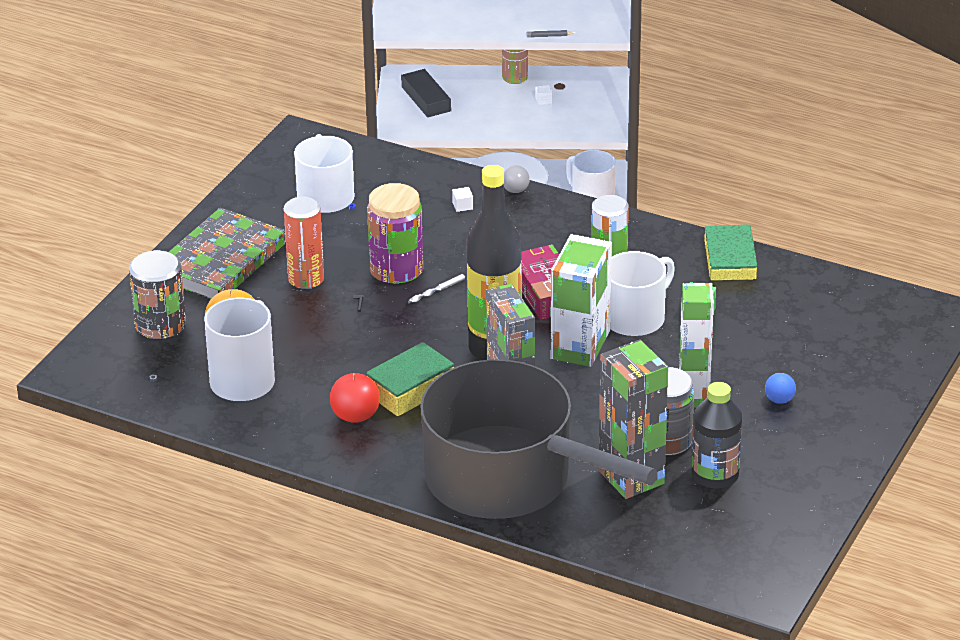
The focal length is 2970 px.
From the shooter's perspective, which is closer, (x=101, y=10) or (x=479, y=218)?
(x=479, y=218)

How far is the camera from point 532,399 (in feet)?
13.279

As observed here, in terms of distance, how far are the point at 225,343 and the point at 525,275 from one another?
18.94 inches

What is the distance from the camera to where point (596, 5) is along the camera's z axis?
5841mm

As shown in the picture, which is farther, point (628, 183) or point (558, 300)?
point (628, 183)

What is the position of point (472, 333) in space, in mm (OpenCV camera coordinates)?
(-11, 19, 4204)

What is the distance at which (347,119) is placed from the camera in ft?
20.979

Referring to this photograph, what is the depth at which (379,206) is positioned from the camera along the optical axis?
429.1cm

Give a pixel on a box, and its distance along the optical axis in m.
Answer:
[633,412], 3.886 m

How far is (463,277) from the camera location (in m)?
4.363

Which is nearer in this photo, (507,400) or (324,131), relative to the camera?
(507,400)

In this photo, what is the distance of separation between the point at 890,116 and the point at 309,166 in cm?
223.4

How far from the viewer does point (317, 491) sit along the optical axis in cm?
401.9

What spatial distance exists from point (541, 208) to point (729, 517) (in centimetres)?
75.8

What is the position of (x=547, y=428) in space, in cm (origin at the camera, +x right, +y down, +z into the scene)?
(9.2, 14.8, 405.4)

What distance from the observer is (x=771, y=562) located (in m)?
3.866

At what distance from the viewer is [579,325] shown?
4162 millimetres

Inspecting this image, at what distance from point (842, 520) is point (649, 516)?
255 mm
